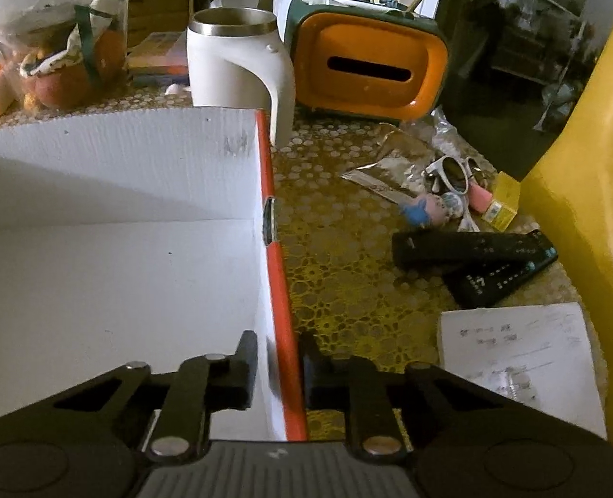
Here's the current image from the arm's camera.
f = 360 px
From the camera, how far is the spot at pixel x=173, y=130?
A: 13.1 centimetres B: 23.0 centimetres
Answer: B: 23.0 centimetres
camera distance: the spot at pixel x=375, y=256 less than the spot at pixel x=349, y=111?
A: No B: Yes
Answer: B: Yes
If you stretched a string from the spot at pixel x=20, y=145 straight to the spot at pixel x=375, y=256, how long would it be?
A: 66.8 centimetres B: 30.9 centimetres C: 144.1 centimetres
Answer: B: 30.9 centimetres
